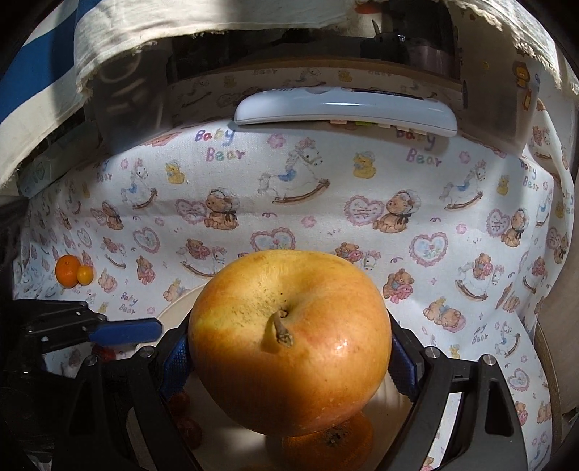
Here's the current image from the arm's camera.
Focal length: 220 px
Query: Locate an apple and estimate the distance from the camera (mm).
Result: [290, 341], 65 millimeters
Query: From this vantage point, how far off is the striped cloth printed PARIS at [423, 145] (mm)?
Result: Striped cloth printed PARIS not found
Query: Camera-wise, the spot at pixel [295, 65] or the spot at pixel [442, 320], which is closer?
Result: spot at pixel [442, 320]
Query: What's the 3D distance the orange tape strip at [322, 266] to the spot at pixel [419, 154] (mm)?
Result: Not in this picture
